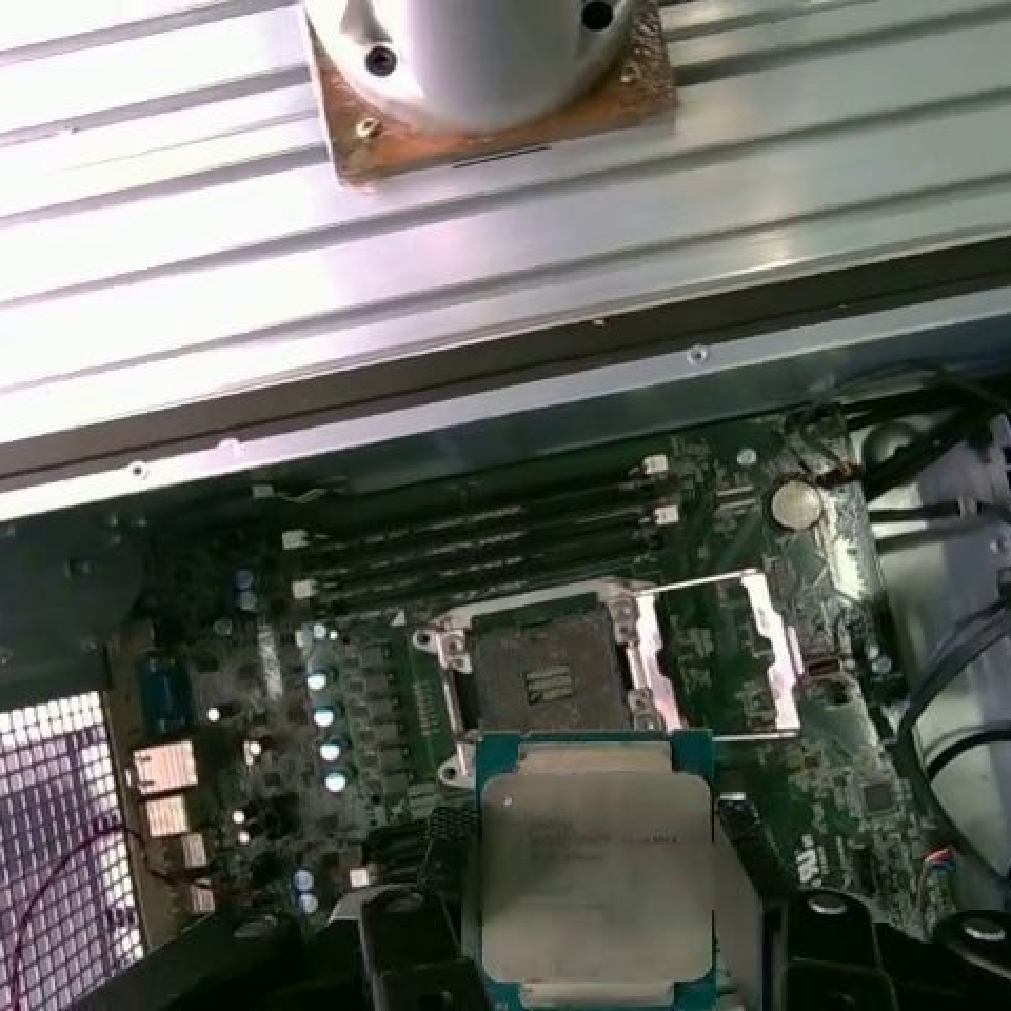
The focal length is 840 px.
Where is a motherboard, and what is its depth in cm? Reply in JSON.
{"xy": [675, 580], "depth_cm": 34.4}
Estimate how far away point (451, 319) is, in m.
0.375
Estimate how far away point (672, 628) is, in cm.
34.3
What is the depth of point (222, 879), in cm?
33.1
